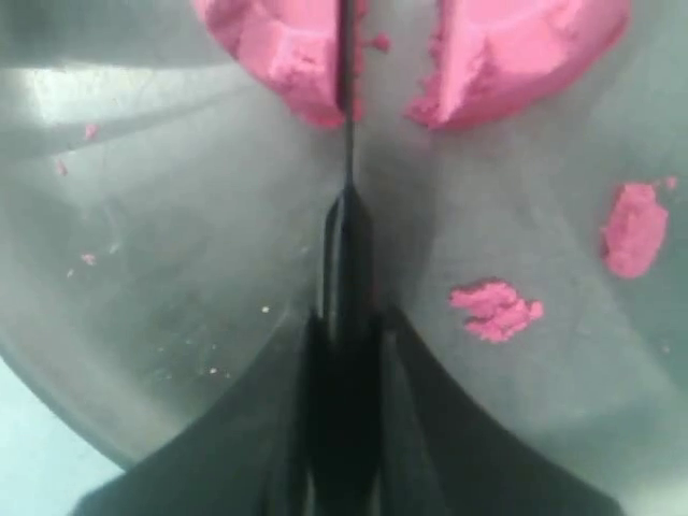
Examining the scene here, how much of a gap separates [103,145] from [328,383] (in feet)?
0.248

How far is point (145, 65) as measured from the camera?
122mm

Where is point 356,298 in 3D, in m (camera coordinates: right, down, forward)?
(0.003, 0.014, 0.111)

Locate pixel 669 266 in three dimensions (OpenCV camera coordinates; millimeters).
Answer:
(74, 7, 121)

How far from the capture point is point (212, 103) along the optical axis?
0.122 meters

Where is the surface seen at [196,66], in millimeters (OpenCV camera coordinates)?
(-33, -38, 122)

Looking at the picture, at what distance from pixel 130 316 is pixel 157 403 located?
22 millimetres

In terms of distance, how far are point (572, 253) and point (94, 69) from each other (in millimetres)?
118

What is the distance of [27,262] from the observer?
0.407 ft

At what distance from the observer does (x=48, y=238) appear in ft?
0.414

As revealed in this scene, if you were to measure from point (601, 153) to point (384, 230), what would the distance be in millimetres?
51

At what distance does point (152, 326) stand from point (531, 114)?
101 mm

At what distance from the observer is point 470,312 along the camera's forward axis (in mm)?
126

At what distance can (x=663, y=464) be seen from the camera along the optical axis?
0.406 ft

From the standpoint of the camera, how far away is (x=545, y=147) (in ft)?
0.395

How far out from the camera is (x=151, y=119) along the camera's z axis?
0.124 metres

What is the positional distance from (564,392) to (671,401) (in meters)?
0.023

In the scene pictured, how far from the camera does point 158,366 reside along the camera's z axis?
0.129 metres
